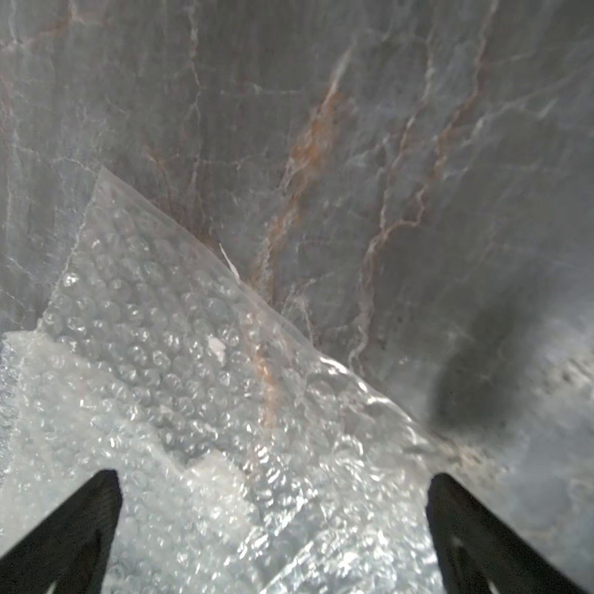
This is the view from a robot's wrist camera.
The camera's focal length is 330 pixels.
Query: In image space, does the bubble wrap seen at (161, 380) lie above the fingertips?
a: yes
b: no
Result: a: yes
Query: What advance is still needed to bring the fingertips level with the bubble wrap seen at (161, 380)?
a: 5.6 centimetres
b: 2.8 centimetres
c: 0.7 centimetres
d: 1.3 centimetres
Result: a: 5.6 centimetres
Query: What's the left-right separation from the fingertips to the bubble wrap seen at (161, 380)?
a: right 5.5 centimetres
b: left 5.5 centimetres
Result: b: left 5.5 centimetres
